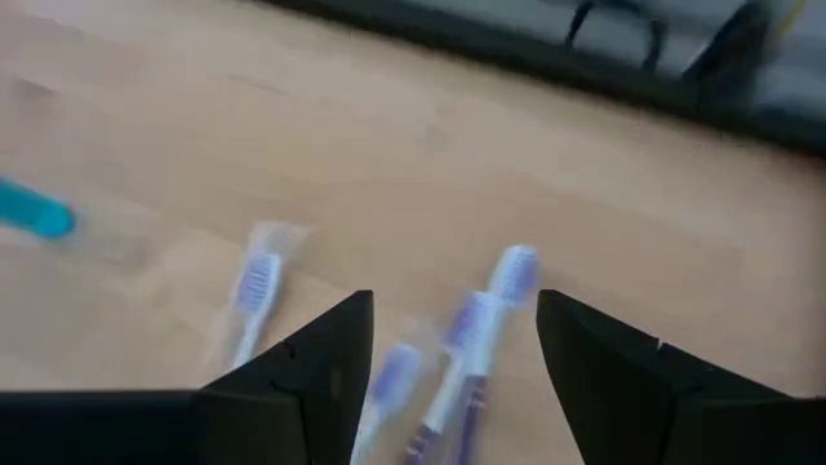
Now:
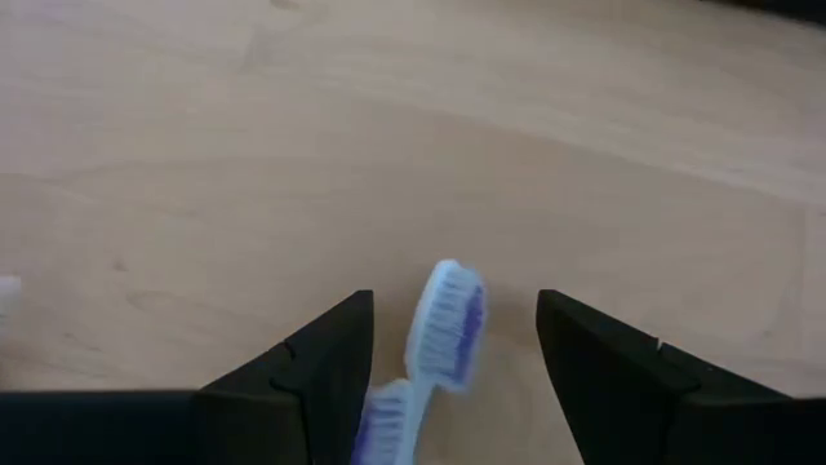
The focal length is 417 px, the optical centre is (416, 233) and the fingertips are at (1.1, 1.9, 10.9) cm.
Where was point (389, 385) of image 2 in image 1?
[482, 292]
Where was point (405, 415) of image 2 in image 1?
[486, 321]
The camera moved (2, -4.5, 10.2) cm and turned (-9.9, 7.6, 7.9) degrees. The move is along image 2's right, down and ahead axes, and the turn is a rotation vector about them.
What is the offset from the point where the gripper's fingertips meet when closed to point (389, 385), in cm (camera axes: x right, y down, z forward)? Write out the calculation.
Same point in image 1: (482, 292)
Lens distortion: small
With the camera's turn undone = (482, 292) rotated by (9.9, -7.6, -7.9) degrees = (428, 214)
Shift in y = 214 - 385 = -171 px
Pixels from centre = 214 - 233 = -19 px
Depth = (focal length * move down - pixels from centre * move ahead) / shift = (417 * (-4.5) - (-19) * 10.2) / (-171) = (-1876.5 - (-193.8)) / (-171) = -1682.7 / (-171) = 9.8 cm
Right of the camera = (x - centre x) * depth / focal length = (389 - 416) * 9.8 / 417 = -0.6 cm
Down from the camera = (y - centre y) * depth / focal length = (385 - 233) * 9.8 / 417 = 3.6 cm
Offset = (right, down, depth) - fingertips = (-0.6, 3.6, 9.8) - (1.1, 1.9, 10.9) = (-1.7, 1.7, -1.1) cm
If I closed now, would that point be between the fingertips? maybe
